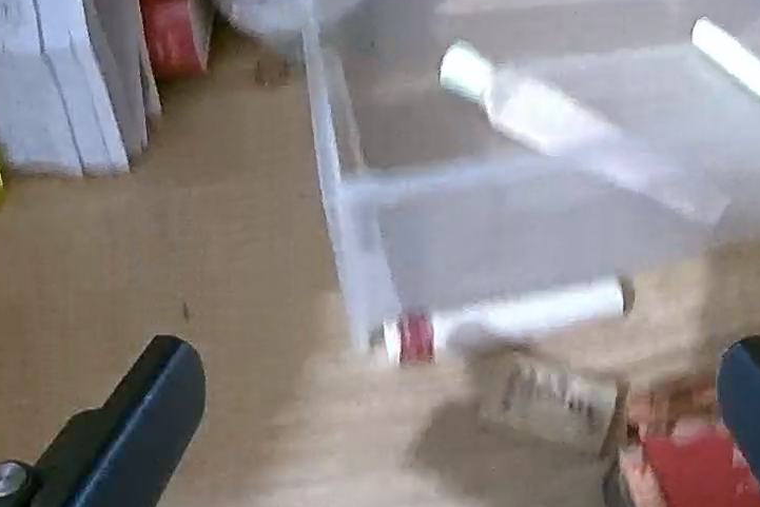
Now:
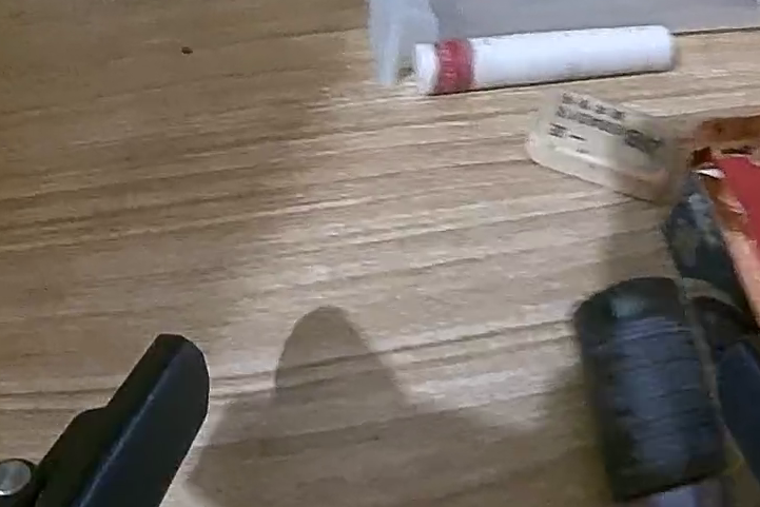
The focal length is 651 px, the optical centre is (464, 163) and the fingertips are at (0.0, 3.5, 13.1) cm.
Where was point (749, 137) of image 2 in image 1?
[678, 406]
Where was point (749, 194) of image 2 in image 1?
[667, 471]
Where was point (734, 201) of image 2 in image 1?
[652, 478]
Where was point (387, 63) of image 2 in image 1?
[359, 333]
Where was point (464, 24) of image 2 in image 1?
[424, 295]
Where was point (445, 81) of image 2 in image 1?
[409, 353]
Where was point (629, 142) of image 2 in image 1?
[572, 410]
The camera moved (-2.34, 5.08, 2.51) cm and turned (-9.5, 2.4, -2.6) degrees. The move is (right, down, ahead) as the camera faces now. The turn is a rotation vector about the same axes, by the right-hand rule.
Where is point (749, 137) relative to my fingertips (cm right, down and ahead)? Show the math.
Same point in image 1: (678, 406)
Lens distortion: too large to triangulate
Depth ~ 16.0 cm
Right of the camera ~ 7.5 cm
Down from the camera ~ -0.7 cm
Offset = (right, down, depth) - fingertips = (7.5, -0.7, 16.0) - (0.0, 3.5, 13.1) = (7.5, -4.2, 2.9) cm
Would the fingertips close on that exact spot? no
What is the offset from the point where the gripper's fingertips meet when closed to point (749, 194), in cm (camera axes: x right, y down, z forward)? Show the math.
Same point in image 1: (667, 471)
Lens distortion: too large to triangulate
Depth ~ 14.8 cm
Right of the camera ~ 7.0 cm
Down from the camera ~ 0.8 cm
Offset = (right, down, depth) - fingertips = (7.0, 0.8, 14.8) - (0.0, 3.5, 13.1) = (7.0, -2.7, 1.7) cm
Would the fingertips close on that exact spot? no
